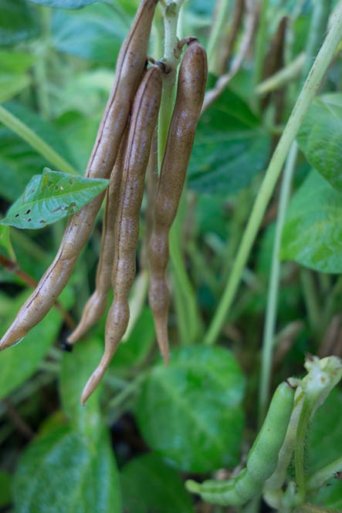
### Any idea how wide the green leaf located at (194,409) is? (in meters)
roughly 0.053 metres

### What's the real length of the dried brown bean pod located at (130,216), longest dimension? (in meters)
I'd put the dried brown bean pod located at (130,216) at 0.103 metres.

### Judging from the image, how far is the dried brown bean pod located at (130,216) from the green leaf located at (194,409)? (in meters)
My estimate is 0.121 metres.

